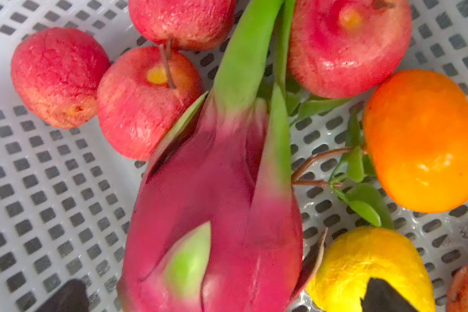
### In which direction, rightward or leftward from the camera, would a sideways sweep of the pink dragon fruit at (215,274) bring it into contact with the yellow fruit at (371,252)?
rightward

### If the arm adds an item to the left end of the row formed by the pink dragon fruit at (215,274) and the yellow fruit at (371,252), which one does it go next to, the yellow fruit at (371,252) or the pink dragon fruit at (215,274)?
the pink dragon fruit

